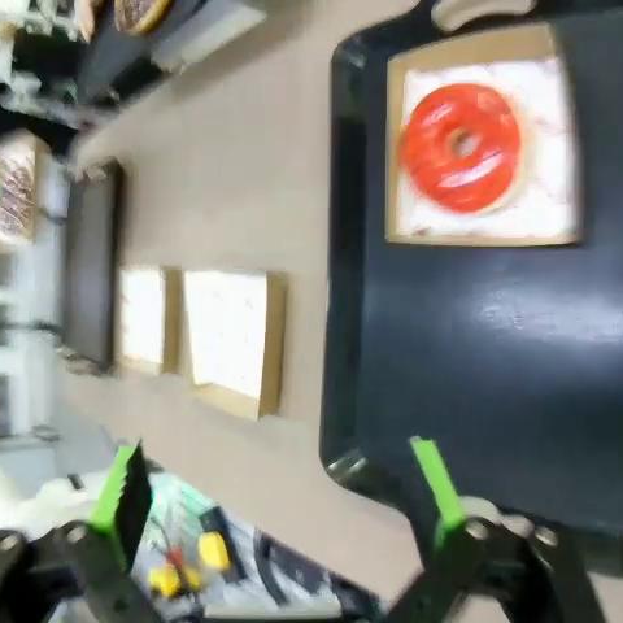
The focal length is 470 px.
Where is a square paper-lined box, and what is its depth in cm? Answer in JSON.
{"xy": [234, 308], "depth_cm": 48.2}
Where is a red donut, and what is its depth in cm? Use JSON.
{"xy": [462, 135], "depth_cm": 26.7}
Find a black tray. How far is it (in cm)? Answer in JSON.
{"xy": [528, 357], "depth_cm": 27.4}
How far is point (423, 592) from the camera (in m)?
0.072
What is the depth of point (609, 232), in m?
0.230
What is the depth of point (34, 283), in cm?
370.3
